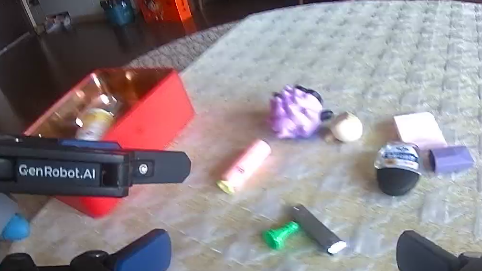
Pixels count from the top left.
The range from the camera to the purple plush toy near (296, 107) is 12.7 inches.
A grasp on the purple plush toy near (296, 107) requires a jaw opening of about 1.9 inches.
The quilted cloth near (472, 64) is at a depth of 15.5 inches.
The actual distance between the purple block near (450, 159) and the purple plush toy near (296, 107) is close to 5.6 inches.
